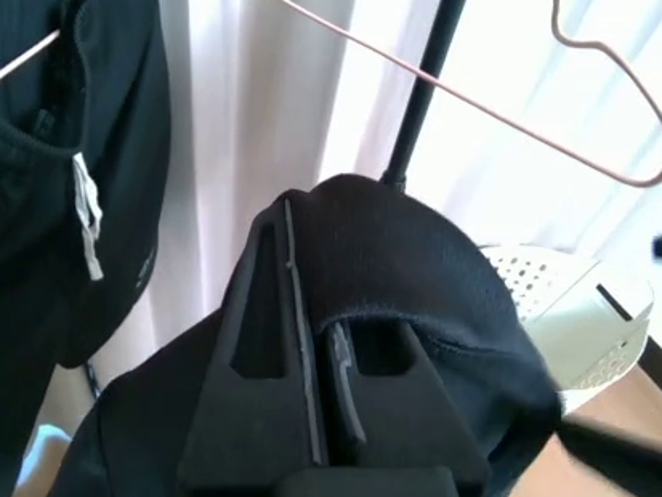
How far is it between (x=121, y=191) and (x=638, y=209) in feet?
4.061

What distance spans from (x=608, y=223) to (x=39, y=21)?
50.95 inches

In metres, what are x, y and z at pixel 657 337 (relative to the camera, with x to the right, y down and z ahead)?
(0.844, 0.231, 1.487)

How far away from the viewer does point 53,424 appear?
105.4 centimetres

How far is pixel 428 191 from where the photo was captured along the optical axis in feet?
3.001

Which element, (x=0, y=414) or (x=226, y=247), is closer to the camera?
(x=0, y=414)

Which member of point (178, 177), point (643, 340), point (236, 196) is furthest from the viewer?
point (643, 340)

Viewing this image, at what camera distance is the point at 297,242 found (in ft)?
0.379

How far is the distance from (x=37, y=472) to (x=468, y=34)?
117.9 cm

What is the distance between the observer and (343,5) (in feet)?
1.898

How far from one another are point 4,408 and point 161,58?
0.346m

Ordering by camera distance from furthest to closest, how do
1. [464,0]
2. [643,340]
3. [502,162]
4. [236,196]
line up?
[643,340] > [502,162] > [236,196] > [464,0]

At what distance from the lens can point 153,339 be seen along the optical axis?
3.266ft

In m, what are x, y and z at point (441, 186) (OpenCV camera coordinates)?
(0.188, -0.109, 0.945)

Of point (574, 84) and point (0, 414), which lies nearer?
point (0, 414)

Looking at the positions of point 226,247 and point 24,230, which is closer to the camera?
point 24,230

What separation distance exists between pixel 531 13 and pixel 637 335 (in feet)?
2.472

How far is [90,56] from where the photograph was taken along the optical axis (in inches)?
16.13

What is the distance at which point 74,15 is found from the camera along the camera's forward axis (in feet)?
1.211

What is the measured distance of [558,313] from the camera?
1375 mm

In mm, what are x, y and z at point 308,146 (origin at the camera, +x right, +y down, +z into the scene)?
(-33, -142, 728)

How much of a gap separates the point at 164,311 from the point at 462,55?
635 mm

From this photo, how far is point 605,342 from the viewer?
1.267m
